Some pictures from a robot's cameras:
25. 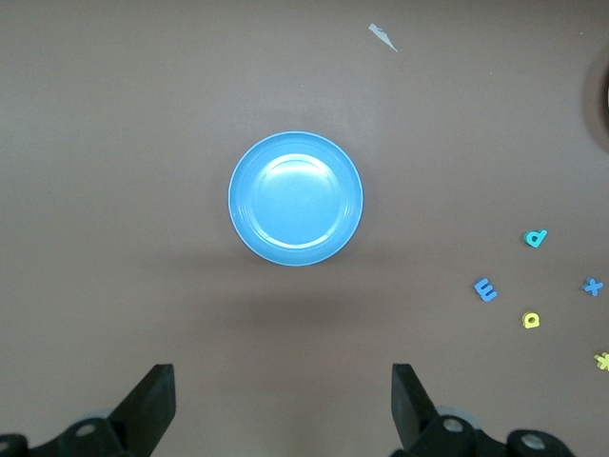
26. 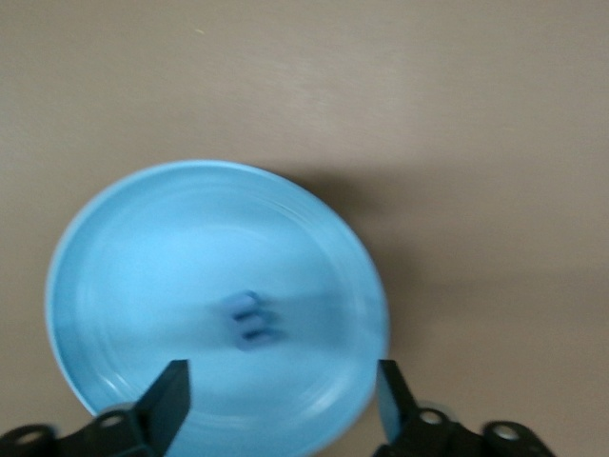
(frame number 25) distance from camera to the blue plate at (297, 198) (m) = 0.559
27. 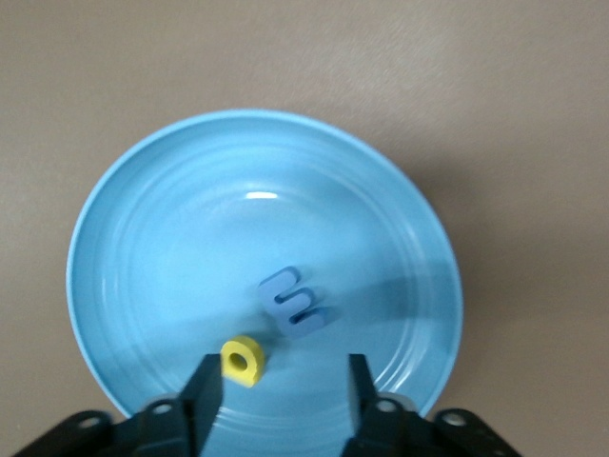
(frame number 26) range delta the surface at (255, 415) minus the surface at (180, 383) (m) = 0.100
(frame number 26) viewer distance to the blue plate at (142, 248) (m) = 0.222
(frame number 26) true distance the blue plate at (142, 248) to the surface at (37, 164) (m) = 0.080
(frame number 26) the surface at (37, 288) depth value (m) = 0.237
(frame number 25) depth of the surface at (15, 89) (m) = 0.531
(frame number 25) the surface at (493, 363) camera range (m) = 0.613
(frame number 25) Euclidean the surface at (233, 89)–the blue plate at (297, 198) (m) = 0.184
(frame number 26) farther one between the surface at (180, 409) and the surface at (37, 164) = surface at (37, 164)
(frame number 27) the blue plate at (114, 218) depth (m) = 0.188
